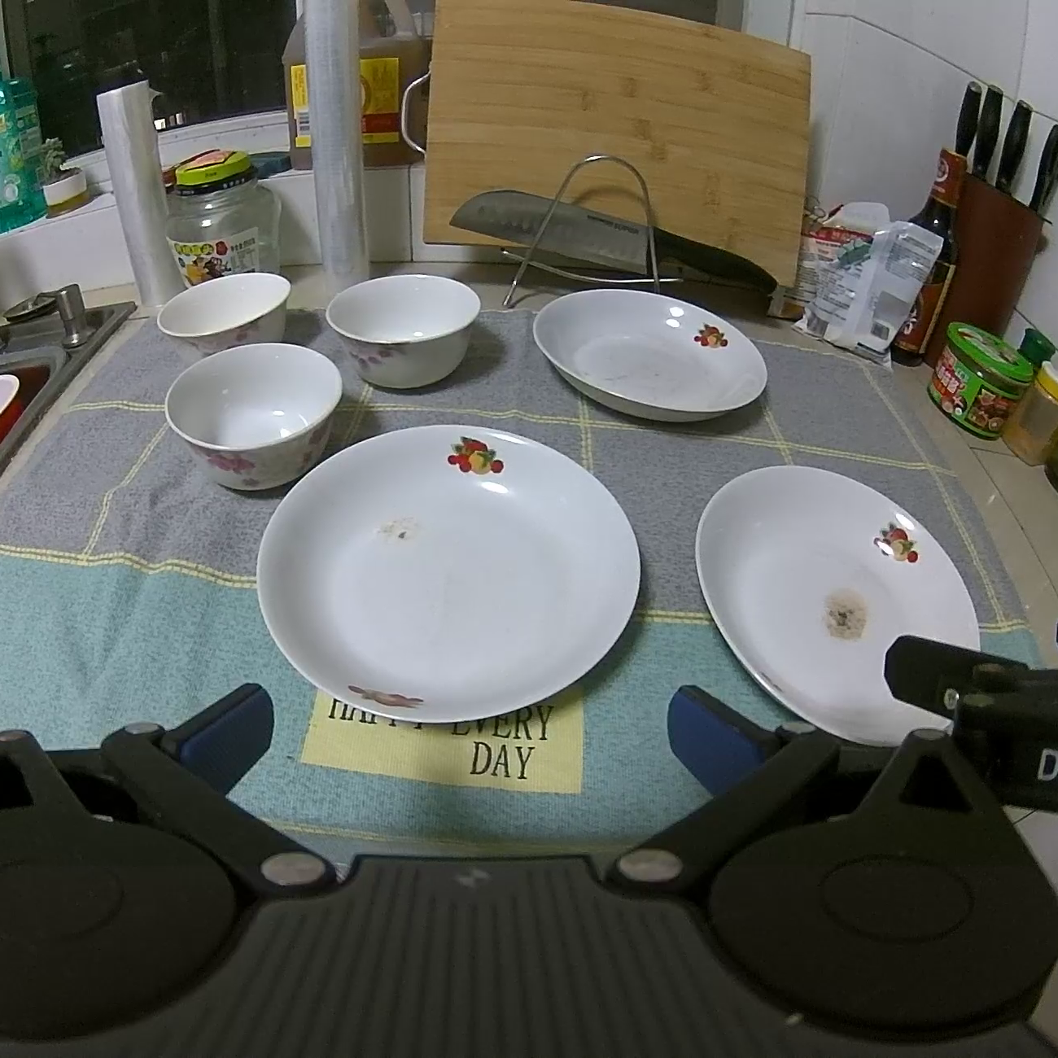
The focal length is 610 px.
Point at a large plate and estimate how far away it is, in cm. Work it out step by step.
Pixel: (439, 574)
Edges: (257, 574), (639, 574)
Size in pixels = 639 - 257 = 382 px
Physical size: about 17.9 cm
Depth = focal length * physical size / size in pixels = 610 * 17.9 / 382 = 28.6 cm
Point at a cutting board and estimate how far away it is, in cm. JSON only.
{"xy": [535, 86], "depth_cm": 41.0}
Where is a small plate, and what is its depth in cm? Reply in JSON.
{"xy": [657, 358], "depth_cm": 44.9}
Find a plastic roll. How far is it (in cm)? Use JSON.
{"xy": [340, 233], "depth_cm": 49.1}
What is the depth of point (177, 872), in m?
0.05
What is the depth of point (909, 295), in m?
0.43
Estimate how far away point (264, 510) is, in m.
0.34
